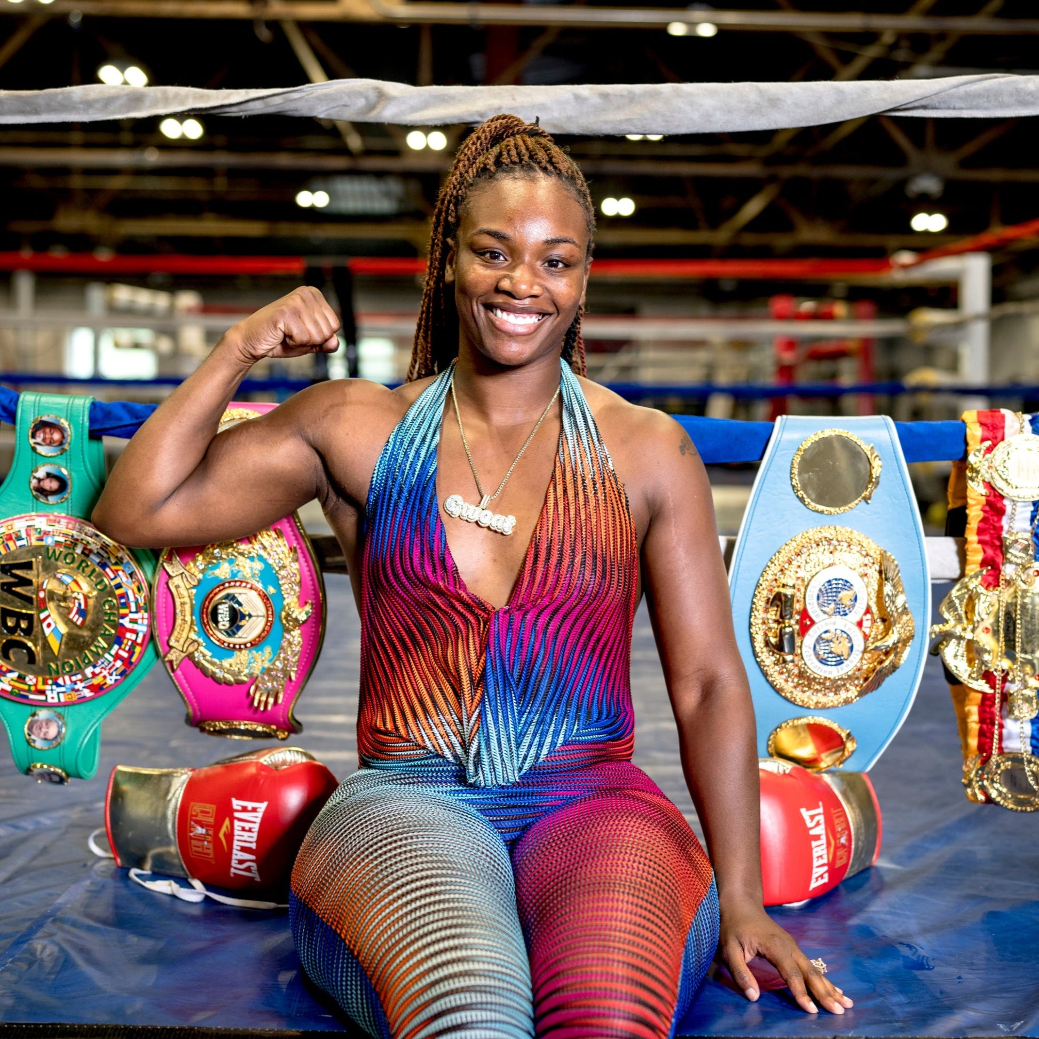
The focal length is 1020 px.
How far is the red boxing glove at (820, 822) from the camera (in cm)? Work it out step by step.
Edges: (781, 759), (781, 904)
Physical size ≈ 20.7 cm
Size in the image = 904 - 759 = 145 px
Depth = focal length · physical size / size in the image = 1020 · 20.7 / 145 = 145.6 cm
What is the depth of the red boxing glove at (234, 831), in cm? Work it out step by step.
Edges: (104, 814), (337, 786)
Physical size ≈ 33.2 cm
Size in the image = √((337 - 104)² + (814 - 786)²) = 235 px
Depth = focal length · physical size / size in the image = 1020 · 33.2 / 235 = 144.1 cm
